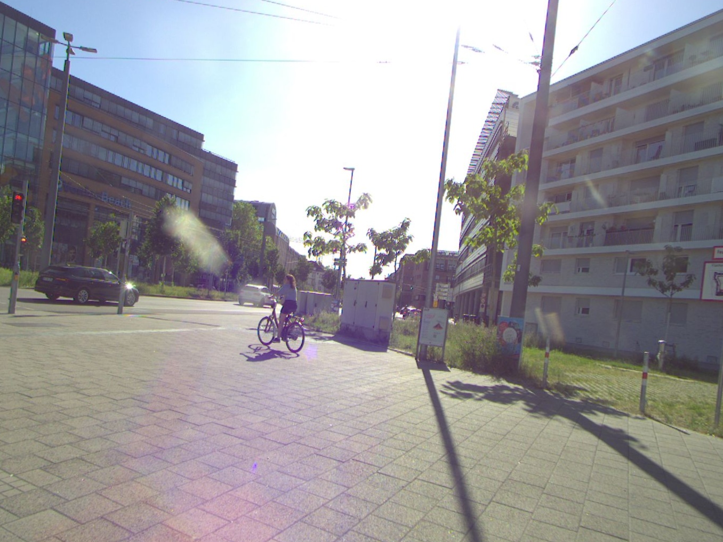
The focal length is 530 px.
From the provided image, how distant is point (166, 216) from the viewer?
35.1m

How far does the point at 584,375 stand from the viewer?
1445cm

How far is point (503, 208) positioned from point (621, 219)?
30598mm

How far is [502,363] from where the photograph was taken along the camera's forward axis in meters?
11.9

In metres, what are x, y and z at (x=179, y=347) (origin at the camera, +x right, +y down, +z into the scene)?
(-3.71, 1.49, 10.38)

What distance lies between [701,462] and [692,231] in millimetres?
34012

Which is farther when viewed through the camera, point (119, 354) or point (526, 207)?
point (526, 207)

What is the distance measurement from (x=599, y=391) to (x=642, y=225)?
108 feet

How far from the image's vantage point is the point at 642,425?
771cm

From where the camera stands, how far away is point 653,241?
37.3 m

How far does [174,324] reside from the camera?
49.7ft

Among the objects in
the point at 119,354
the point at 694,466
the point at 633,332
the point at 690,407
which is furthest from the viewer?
the point at 633,332

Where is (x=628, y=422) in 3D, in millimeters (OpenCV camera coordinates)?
(3766, 2077, 7747)

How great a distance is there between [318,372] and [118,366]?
3.31 m

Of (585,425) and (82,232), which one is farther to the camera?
(82,232)

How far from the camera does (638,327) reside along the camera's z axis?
38.5 metres

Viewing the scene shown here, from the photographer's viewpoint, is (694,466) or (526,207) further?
(526,207)

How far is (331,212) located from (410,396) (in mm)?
17141

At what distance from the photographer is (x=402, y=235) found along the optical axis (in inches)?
1290

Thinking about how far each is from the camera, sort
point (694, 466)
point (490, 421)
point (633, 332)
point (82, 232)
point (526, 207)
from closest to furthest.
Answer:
point (694, 466) < point (490, 421) < point (526, 207) < point (633, 332) < point (82, 232)

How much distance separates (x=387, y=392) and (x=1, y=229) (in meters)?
43.8

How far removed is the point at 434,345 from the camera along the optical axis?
13.1 metres

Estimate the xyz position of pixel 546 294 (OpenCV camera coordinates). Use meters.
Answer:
(15.67, 2.00, 46.49)
